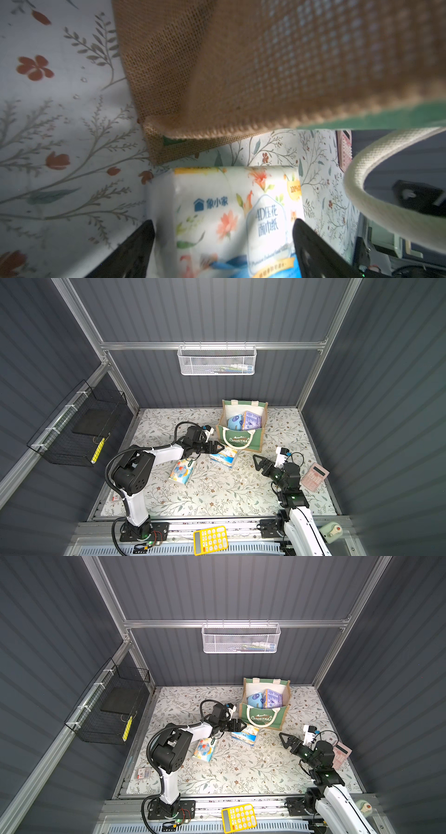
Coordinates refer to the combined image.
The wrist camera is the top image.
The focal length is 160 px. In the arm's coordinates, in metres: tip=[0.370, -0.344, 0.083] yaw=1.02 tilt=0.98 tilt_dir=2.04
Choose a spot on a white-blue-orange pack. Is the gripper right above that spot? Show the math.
White-blue-orange pack: pixel (224, 216)
Spot straight below the gripper: (223, 226)
Offset right in the image: about -0.002 m
Offset up in the image: about 0.006 m
Image right, in the arm's axes = (cos(yaw), sin(yaw)) = (cos(1.02), sin(1.02)) = (0.523, 0.852)
Image up, in the arm's axes = (-sin(yaw), cos(yaw)) = (-0.852, 0.523)
Move = offset right * image right + offset up * image up = -0.002 * (0.523, 0.852) + 0.006 * (-0.852, 0.523) = (-0.006, 0.001) m
New position = tip + move = (0.370, -0.344) + (-0.006, 0.001) = (0.364, -0.343) m
Length of the move = sqrt((-0.006)^2 + 0.001^2) = 0.006 m
Lined up (within 0.02 m)? 0.006 < 0.02, so yes
